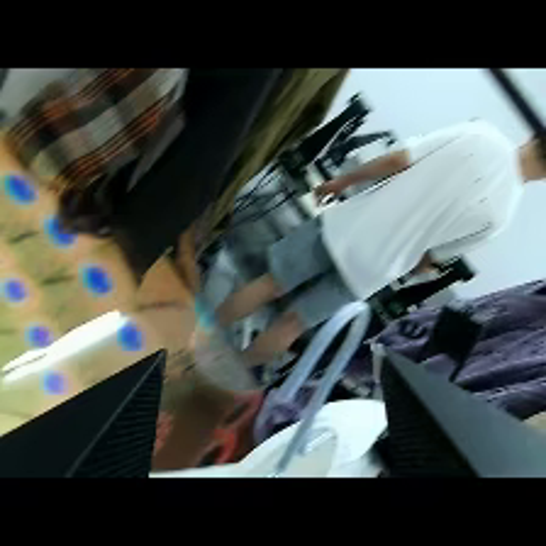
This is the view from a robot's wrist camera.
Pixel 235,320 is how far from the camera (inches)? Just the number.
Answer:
78.2
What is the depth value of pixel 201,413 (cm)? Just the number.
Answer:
105.0
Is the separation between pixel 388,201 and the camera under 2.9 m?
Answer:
yep
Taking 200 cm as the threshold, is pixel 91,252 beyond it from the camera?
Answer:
nope
